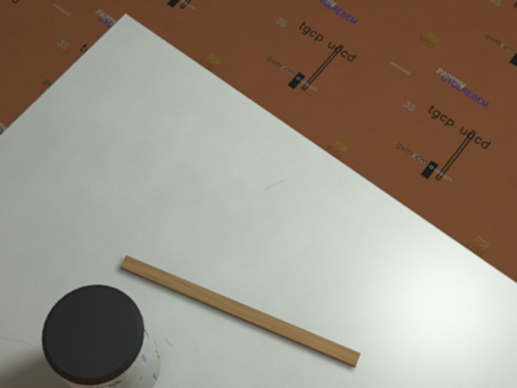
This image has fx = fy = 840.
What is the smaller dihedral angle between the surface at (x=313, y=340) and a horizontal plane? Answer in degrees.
0
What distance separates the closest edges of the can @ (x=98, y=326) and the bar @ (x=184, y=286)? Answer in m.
0.040
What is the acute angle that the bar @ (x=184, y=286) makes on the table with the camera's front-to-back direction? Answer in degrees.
66
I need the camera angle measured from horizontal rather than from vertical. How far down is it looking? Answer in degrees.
66
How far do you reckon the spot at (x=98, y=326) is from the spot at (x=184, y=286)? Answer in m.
0.131
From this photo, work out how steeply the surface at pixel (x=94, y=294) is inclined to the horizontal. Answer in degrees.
0
